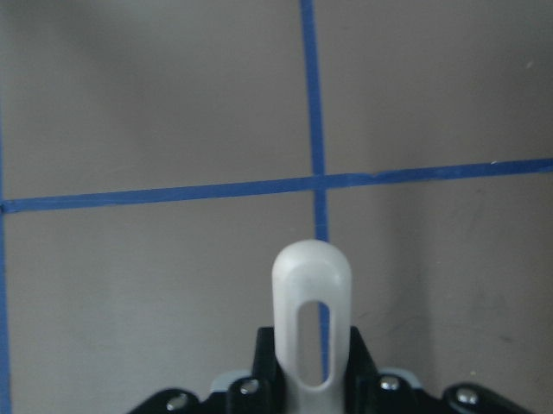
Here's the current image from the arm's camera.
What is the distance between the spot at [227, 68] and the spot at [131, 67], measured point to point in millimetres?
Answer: 73 mm
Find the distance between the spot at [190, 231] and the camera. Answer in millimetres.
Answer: 299 mm
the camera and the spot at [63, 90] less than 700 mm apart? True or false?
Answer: true
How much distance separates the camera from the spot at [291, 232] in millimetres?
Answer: 297 mm
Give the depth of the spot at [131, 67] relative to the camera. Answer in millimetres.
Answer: 302 mm
